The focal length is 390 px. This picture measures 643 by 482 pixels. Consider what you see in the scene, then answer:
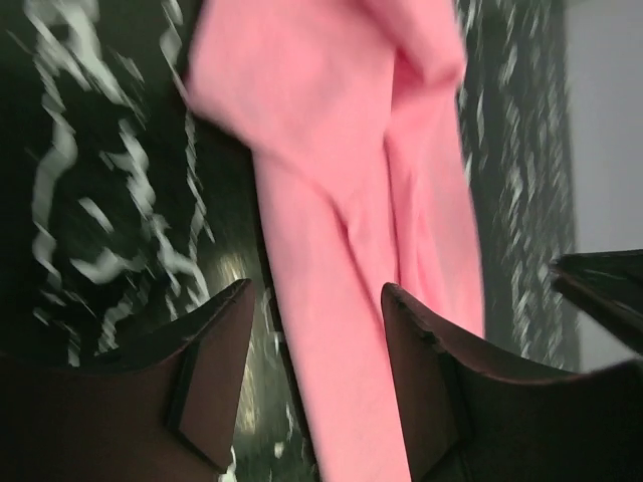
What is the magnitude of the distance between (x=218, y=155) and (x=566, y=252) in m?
0.587

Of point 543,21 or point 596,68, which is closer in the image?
point 543,21

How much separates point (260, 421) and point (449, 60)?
228 mm

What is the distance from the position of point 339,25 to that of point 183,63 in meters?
0.097

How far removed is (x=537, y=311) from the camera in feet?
1.626

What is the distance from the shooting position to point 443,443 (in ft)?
0.250

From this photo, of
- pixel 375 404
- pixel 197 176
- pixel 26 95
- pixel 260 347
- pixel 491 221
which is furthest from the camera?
pixel 491 221

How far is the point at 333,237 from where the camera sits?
0.229 meters

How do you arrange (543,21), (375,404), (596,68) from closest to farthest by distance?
(375,404), (543,21), (596,68)

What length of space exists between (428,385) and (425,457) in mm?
20

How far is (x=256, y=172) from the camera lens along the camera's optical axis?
0.653 feet

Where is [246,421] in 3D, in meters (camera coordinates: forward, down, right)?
(0.197, 0.089, -0.038)

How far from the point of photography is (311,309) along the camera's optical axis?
22.0 cm

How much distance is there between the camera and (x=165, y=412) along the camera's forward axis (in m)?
0.069

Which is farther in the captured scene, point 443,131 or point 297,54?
point 443,131

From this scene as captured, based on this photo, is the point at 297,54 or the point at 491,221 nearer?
the point at 297,54

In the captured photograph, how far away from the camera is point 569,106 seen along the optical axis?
0.627 m

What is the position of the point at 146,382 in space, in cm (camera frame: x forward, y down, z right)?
(6.2, 2.2, -2.8)

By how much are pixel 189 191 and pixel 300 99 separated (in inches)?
3.02

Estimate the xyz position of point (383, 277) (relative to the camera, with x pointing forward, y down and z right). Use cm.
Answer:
(25.4, 2.1, 3.9)

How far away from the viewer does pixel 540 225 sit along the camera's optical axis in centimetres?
51.0

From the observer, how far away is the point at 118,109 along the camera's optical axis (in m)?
0.158

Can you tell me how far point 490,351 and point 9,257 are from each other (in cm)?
15.2
